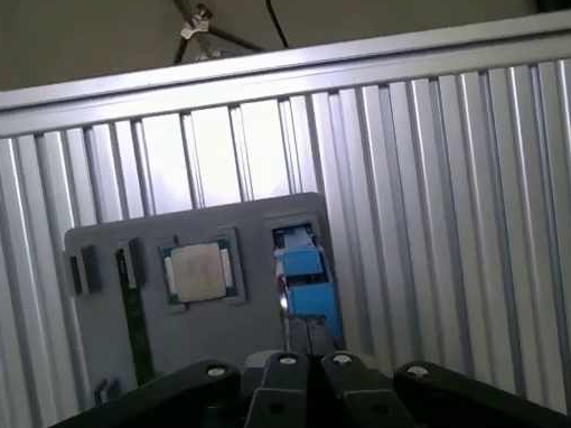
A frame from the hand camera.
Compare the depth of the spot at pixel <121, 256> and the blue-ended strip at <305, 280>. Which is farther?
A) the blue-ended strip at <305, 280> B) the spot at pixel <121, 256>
B)

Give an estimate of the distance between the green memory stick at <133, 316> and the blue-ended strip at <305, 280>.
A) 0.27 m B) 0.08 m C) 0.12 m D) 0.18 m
D)

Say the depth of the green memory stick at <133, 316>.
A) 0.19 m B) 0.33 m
B)

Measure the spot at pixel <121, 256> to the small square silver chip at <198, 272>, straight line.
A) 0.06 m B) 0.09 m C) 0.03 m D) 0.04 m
A)

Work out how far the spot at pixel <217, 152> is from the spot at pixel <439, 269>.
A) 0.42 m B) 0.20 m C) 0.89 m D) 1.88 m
B)

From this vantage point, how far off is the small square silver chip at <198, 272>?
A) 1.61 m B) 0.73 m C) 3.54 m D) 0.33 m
D)

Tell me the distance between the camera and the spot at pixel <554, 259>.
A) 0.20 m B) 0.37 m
B)

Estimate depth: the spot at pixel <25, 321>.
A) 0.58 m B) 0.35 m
B)

